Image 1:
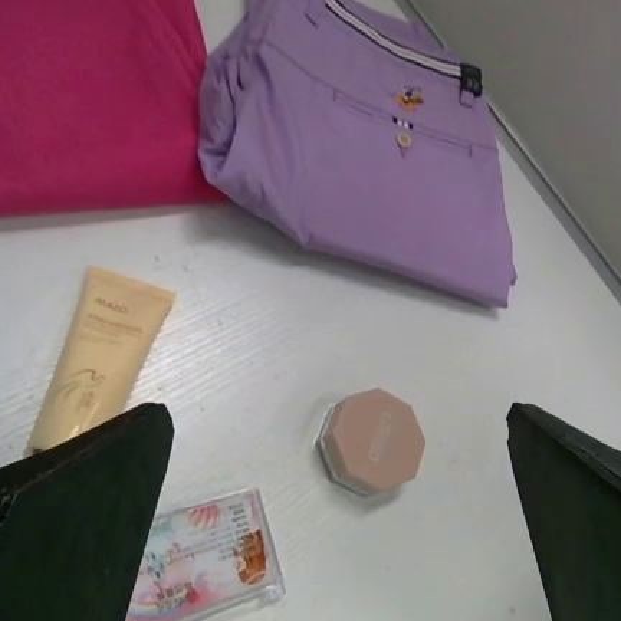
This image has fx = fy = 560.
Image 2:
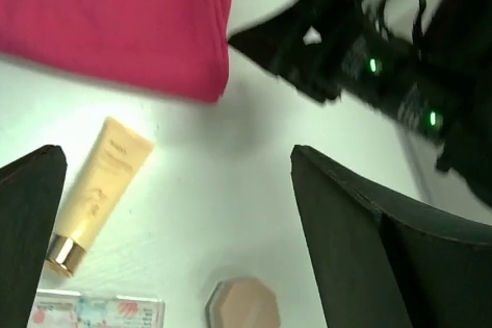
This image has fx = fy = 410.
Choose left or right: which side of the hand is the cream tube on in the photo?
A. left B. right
A. left
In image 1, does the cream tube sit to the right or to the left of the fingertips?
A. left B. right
A. left
